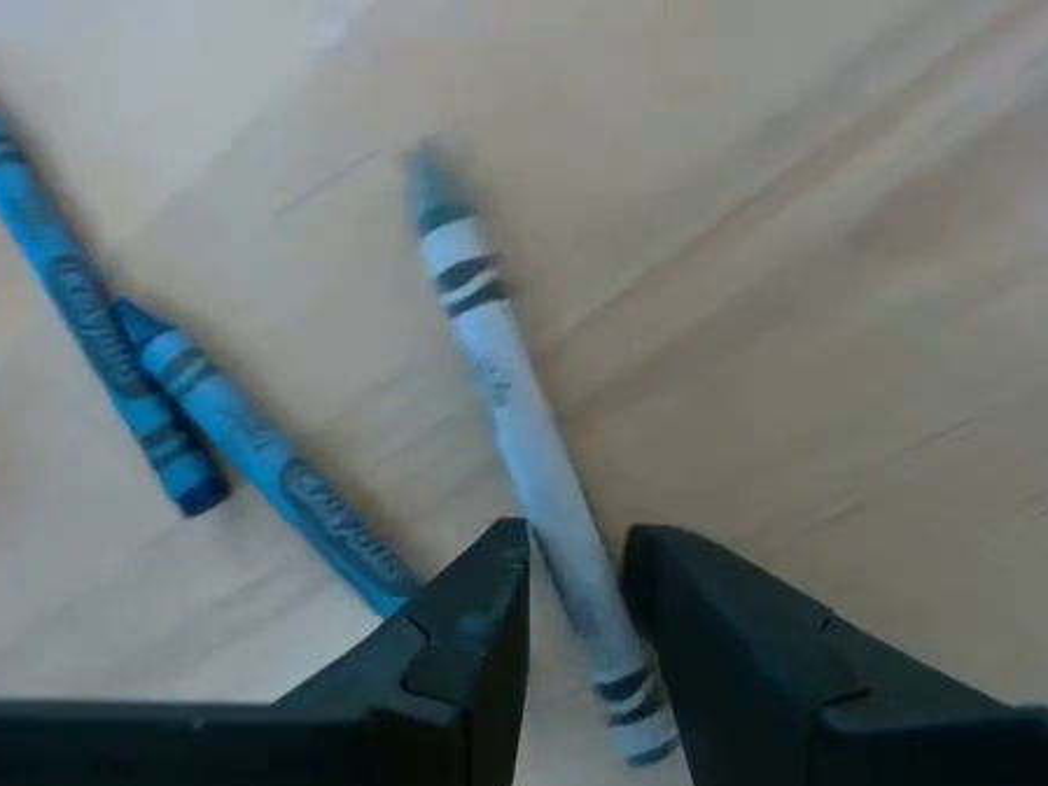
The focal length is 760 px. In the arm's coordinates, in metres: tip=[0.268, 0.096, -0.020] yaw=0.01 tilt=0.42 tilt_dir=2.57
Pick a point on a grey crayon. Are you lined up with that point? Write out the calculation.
Grey crayon: at (507, 395)
Spot straight below the gripper: (604, 557)
Gap right in the picture: about -0.011 m
Gap up in the picture: about 0.024 m
Picture right, in the arm's axes = (cos(yaw), sin(yaw)) = (cos(0.01), sin(0.01)) = (1.000, 0.010)
Picture up, in the arm's axes = (-sin(yaw), cos(yaw)) = (-0.010, 1.000)
Move = gap right * picture right + gap up * picture up = -0.011 * (1.000, 0.010) + 0.024 * (-0.010, 1.000) = (-0.011, 0.024) m
Goal = tip + move = (0.268, 0.096) + (-0.011, 0.024) = (0.257, 0.120) m
Distance to move = sqrt((-0.011)^2 + 0.024^2) = 0.026 m
Lined up (within 0.02 m)? 0.026 >= 0.02, so no
